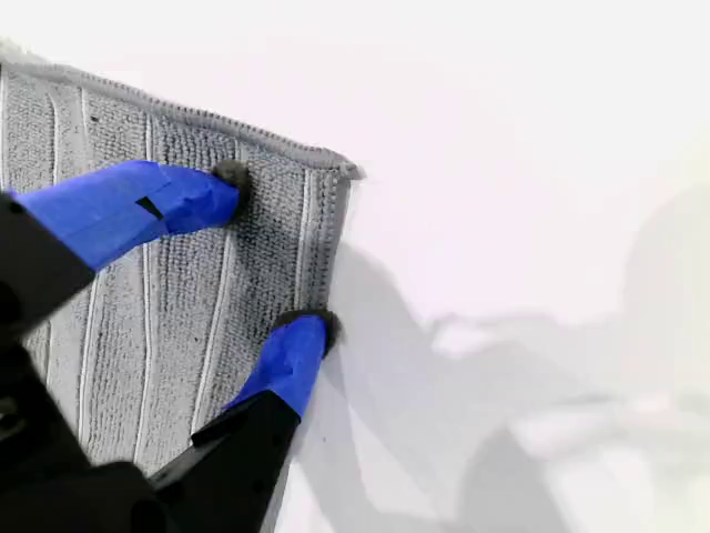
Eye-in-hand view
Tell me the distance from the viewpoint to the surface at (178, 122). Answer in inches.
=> about 6.3 in
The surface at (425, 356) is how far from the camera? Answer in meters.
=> about 0.131 m
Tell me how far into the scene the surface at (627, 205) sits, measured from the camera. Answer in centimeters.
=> about 10.9 cm
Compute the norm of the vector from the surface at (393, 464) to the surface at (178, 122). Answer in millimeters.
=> about 122 mm
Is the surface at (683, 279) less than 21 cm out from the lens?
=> yes
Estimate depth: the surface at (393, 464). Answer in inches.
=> about 5.3 in
